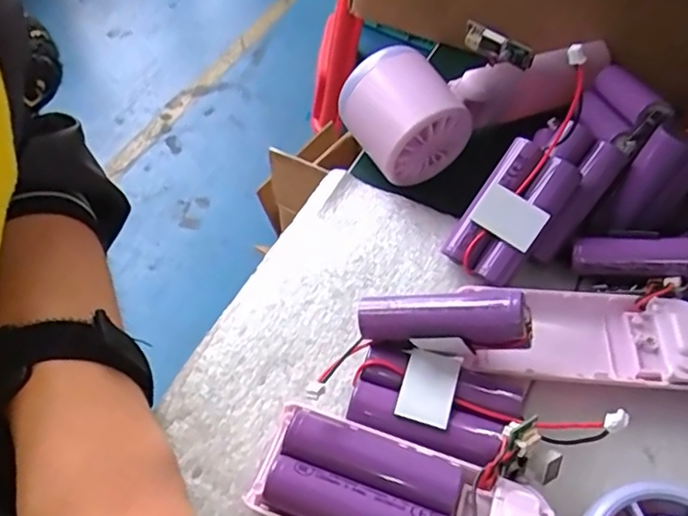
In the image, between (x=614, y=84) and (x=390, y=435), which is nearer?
(x=390, y=435)

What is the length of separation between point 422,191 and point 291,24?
132.7 cm

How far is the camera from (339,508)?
21.5cm

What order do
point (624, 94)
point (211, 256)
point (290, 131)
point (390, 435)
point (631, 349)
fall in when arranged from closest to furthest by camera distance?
1. point (390, 435)
2. point (631, 349)
3. point (624, 94)
4. point (211, 256)
5. point (290, 131)

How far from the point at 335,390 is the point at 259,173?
101.9 centimetres

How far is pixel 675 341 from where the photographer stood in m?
0.260

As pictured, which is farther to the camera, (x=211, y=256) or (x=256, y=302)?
(x=211, y=256)

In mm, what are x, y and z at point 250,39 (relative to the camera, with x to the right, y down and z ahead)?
(-235, -550, 1538)

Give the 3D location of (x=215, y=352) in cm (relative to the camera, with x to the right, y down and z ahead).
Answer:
(-5.7, 4.1, 27.0)

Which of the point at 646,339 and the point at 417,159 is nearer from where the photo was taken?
the point at 646,339

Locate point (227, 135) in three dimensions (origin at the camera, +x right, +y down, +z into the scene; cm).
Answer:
(-25.4, -26.6, 133.4)

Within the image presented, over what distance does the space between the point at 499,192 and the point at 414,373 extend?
0.316 ft

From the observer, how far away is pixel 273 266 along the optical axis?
0.988 feet

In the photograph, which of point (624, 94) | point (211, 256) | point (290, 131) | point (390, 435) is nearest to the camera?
point (390, 435)

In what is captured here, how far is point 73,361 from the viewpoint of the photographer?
0.221 metres

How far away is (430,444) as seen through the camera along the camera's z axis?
0.235 m

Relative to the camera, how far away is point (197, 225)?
1.201 metres

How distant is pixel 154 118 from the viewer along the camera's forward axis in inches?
53.54

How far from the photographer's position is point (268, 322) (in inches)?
10.98

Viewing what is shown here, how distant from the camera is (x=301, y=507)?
0.217 m

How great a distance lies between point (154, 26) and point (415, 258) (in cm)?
143.4

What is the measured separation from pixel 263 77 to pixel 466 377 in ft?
4.818

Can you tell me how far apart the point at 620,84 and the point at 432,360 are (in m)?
0.193
